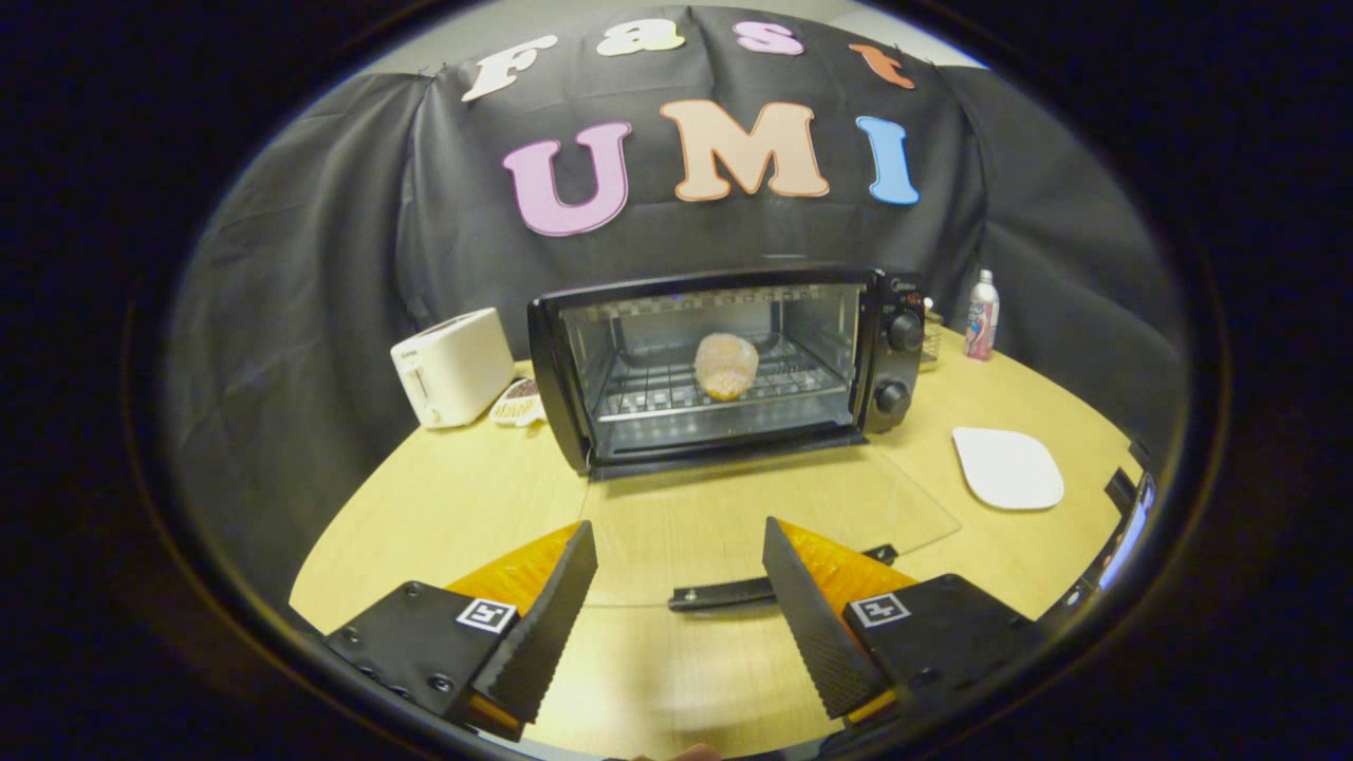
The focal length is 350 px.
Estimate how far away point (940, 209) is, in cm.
60.4
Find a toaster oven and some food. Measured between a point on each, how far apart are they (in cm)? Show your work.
Toaster oven: at (829, 318), depth ≈ 33.6 cm
Food: at (725, 355), depth ≈ 29.5 cm
Offset across the image ≈ 13.0 cm
Depth offset = 33.6 - 29.5 = 4.1 cm
Straight-line distance = sqrt(offset across the image^2 + depth offset^2) = sqrt(13.0^2 + 4.1^2) = 13.6 cm
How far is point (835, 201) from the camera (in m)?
0.626
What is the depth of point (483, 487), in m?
0.314
